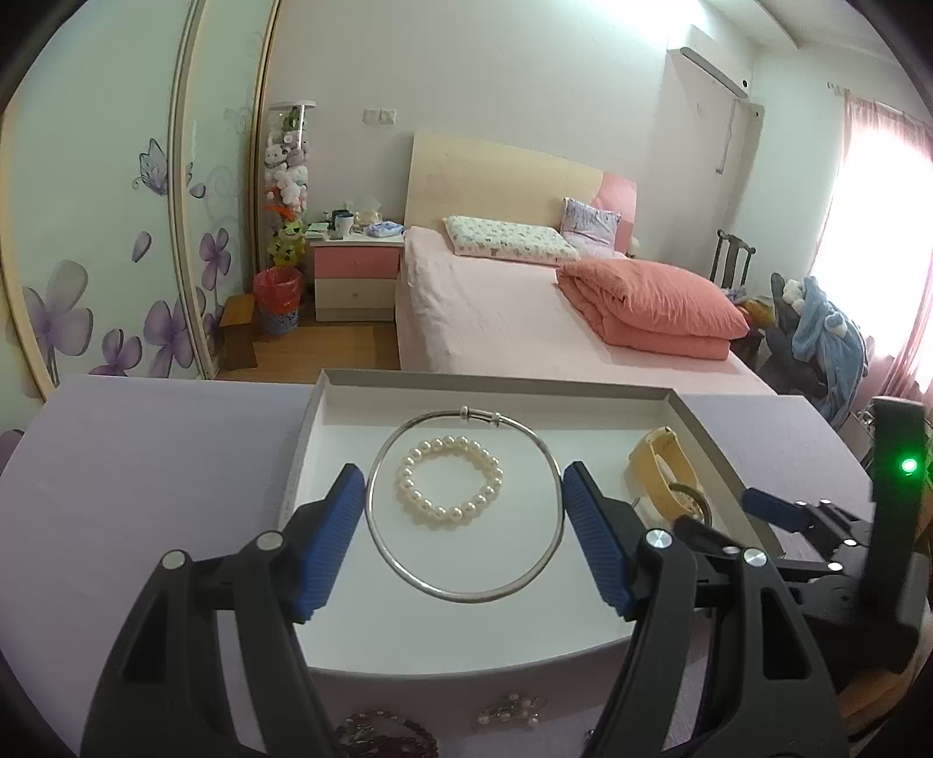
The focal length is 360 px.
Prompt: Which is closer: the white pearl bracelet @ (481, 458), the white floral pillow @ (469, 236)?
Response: white pearl bracelet

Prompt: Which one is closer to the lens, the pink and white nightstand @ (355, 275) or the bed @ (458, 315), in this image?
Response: bed

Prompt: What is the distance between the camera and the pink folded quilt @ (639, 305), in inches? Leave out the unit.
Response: 40.4

